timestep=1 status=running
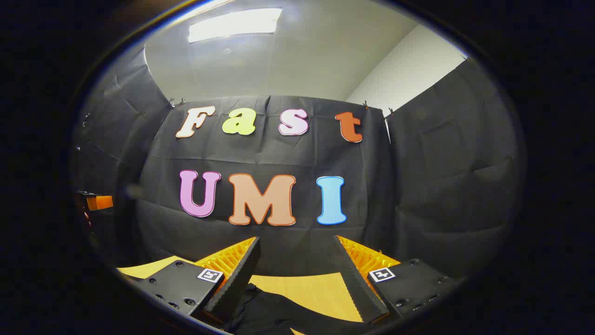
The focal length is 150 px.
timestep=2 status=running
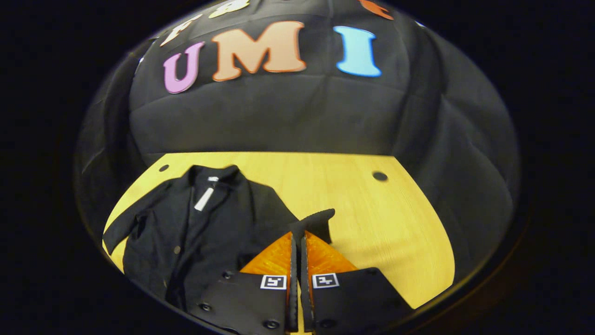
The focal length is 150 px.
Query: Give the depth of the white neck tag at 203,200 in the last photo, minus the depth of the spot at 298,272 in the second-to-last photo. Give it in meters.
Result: -0.358
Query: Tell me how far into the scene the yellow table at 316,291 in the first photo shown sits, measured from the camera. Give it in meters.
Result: 0.524
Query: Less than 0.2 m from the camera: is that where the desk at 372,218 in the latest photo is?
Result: Nope
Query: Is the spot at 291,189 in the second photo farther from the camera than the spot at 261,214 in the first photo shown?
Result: Nope
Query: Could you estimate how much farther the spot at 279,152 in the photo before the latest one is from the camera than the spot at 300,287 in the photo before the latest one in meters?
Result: 0.346
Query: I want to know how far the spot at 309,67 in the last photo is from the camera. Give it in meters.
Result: 0.405
